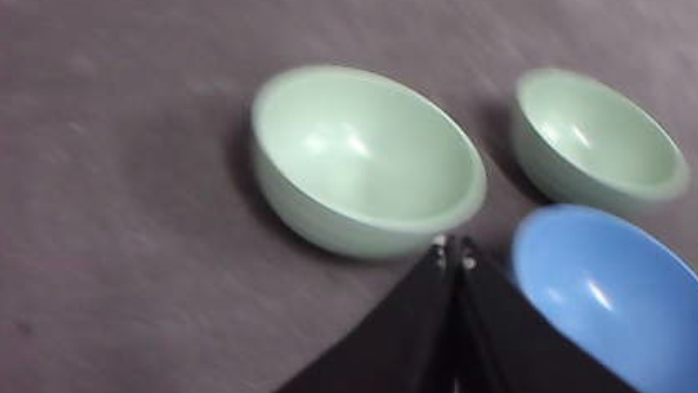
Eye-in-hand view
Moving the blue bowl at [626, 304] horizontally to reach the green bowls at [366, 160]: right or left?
Left.

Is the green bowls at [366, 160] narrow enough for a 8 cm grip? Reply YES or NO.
NO.

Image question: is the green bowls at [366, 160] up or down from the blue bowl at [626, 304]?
Up.

